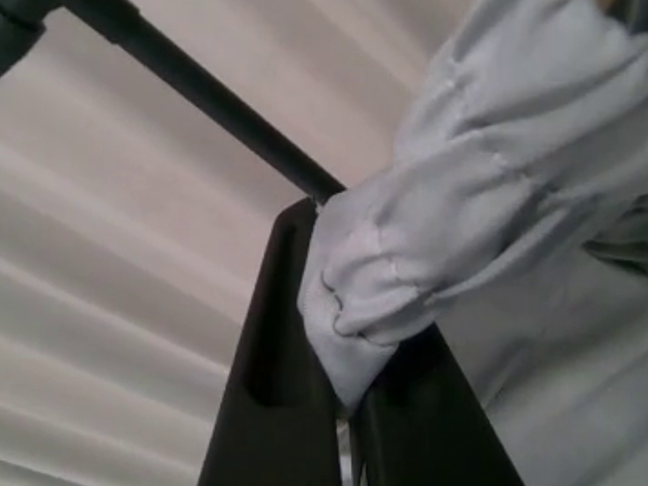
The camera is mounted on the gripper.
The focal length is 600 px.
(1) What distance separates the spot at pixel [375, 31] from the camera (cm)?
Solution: 109.3
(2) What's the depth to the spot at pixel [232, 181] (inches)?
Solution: 47.2
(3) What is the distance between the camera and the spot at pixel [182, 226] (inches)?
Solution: 48.9
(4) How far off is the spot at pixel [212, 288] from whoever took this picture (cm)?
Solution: 136.8
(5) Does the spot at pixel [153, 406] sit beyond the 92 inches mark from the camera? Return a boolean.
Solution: False
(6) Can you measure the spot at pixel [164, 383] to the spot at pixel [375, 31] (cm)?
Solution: 98.0
